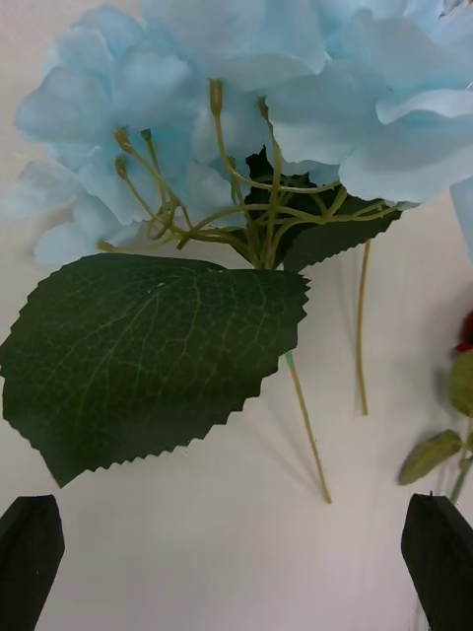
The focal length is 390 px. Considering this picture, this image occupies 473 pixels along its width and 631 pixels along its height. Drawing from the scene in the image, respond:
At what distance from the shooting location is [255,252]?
0.152 metres

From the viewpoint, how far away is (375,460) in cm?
27.7

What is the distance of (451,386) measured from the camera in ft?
0.921

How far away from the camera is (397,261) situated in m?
0.265

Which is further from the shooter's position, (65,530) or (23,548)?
(65,530)

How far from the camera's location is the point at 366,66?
9.5 cm

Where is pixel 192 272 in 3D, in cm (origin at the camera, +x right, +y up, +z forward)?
(-1.3, 1.3, 11.9)

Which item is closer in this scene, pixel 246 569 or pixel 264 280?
pixel 264 280

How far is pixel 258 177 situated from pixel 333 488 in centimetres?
21.9

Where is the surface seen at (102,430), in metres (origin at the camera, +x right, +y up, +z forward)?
(-0.034, -0.030, 0.099)

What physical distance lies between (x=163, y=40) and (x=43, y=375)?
0.099m

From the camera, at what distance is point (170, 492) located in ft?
0.710

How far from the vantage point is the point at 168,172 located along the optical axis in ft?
0.454

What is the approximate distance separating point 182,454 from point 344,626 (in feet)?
0.654

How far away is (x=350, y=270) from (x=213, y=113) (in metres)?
0.160

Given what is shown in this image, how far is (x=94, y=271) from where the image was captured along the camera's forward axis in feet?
0.403

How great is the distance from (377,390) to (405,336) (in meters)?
0.044

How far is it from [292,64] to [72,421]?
0.359 feet

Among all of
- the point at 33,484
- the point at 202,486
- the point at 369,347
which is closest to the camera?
the point at 33,484

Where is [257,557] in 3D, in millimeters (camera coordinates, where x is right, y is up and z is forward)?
(15, -155, 245)

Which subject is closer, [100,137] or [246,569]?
[100,137]

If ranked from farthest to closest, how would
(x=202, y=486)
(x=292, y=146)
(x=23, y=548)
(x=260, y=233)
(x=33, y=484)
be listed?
1. (x=202, y=486)
2. (x=33, y=484)
3. (x=260, y=233)
4. (x=292, y=146)
5. (x=23, y=548)

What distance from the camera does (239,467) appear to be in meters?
0.232
